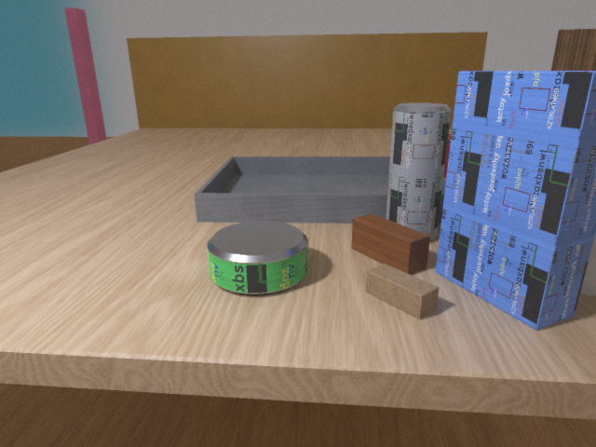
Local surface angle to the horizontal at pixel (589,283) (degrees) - 84 degrees
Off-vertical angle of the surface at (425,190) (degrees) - 0 degrees
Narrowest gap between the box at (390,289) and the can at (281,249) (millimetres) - 52 mm
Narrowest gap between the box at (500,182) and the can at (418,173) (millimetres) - 51 mm
